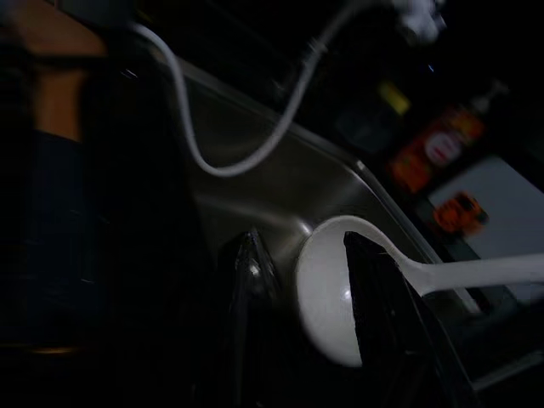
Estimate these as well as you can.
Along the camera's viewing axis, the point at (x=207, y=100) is 490 millimetres out.
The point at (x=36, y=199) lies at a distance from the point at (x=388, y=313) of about 152 millimetres.
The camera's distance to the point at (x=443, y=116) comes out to 718 millimetres.
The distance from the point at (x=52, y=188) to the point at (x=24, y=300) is 57 millimetres.
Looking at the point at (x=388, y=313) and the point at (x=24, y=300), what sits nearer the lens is the point at (x=388, y=313).
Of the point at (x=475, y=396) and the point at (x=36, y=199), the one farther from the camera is the point at (x=36, y=199).
